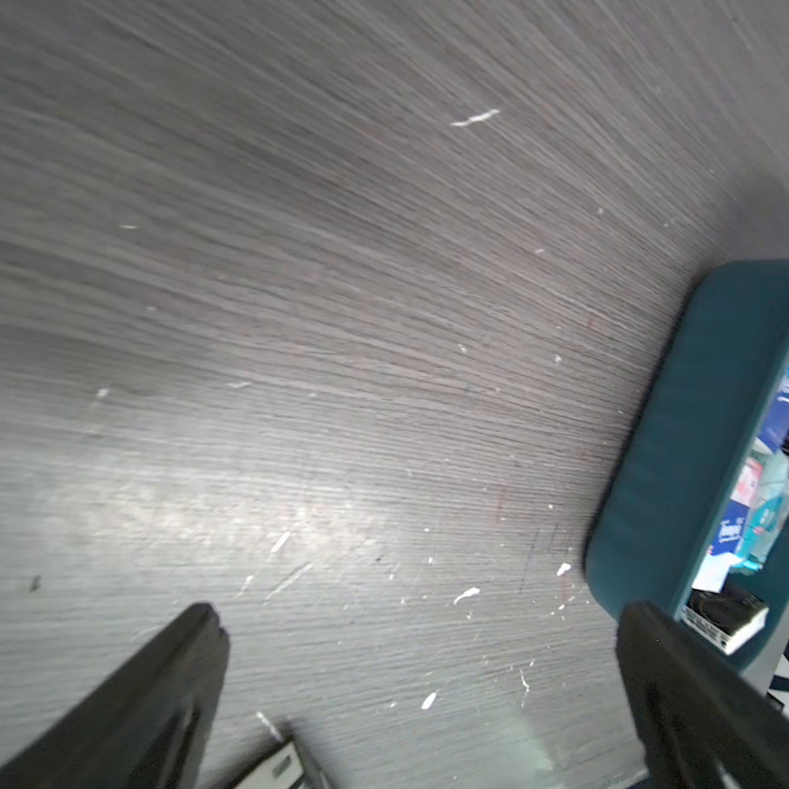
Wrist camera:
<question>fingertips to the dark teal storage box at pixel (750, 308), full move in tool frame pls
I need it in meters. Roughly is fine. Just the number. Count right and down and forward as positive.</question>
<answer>[+0.18, -0.02, +0.16]</answer>
